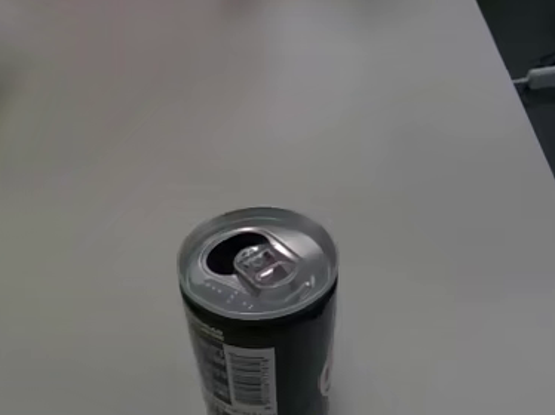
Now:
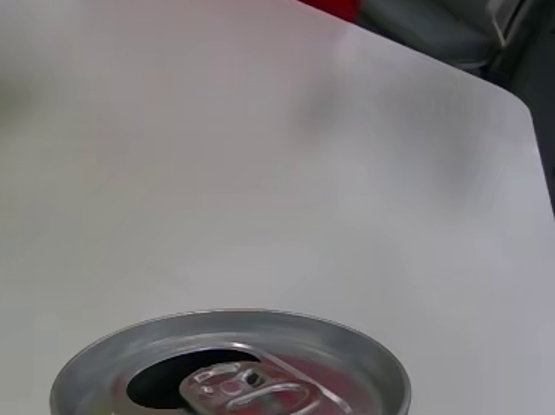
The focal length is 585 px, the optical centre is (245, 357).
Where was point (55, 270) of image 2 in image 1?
[65, 173]
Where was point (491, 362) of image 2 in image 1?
[421, 114]
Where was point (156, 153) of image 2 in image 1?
[112, 79]
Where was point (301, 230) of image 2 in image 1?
[241, 85]
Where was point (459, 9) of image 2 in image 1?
out of view
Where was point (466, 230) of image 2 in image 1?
[385, 33]
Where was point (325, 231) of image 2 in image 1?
[260, 79]
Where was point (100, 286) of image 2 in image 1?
[98, 172]
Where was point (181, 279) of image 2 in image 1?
[155, 147]
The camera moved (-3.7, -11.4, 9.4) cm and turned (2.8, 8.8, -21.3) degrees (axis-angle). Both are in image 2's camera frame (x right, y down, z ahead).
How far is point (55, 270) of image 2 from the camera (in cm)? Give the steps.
Same point in image 1: (65, 173)
Lens distortion: small
Without the rotation = (65, 173) rotated by (-2.8, -8.8, 21.3) degrees = (46, 124)
Disparity in y = 124 - 270 = -146 px
Pixels from centre = 124 - 357 = -233 px
Depth = (focal length · move down - pixels from centre · move ahead) / disparity = (585 · (-11.4) - (-233) · 9.4) / (-146) = (-6669 - (-2190.2)) / (-146) = -4478.8 / (-146) = 30.7 cm
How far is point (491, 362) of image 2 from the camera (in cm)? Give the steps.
Same point in image 1: (421, 114)
Lens distortion: small
Without the rotation = (421, 114) rotated by (-2.8, -8.8, 21.3) degrees = (392, 215)
Disparity in y = 215 - 362 = -147 px
Pixels from centre = 215 - 357 = -142 px
Depth = (focal length · move down - pixels from centre · move ahead) / disparity = (585 · (-11.4) - (-142) · 9.4) / (-147) = (-6669 - (-1334.8)) / (-147) = -5334.2 / (-147) = 36.3 cm
